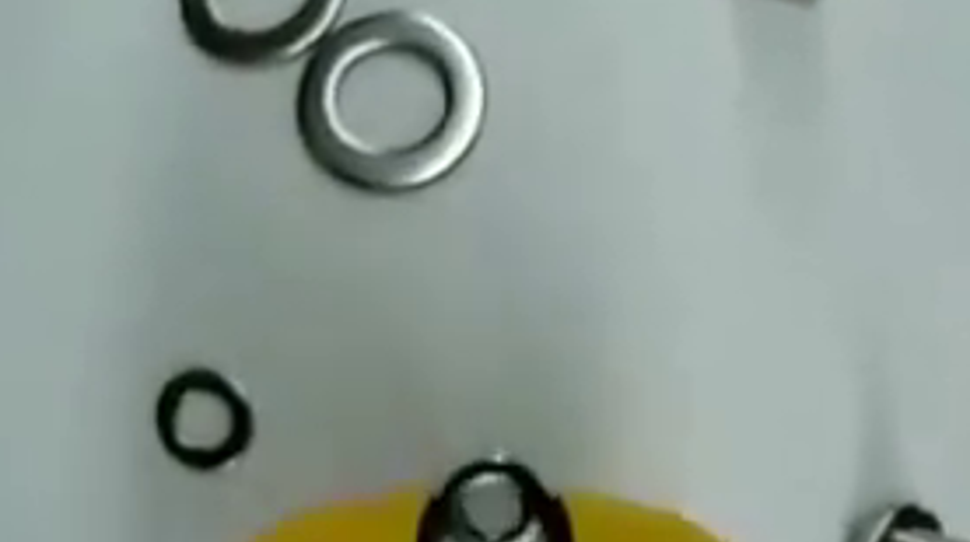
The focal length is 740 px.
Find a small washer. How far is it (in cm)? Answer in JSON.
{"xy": [393, 33], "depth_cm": 14.0}
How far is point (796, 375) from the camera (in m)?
0.125
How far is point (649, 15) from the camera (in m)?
0.143
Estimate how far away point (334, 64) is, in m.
0.139
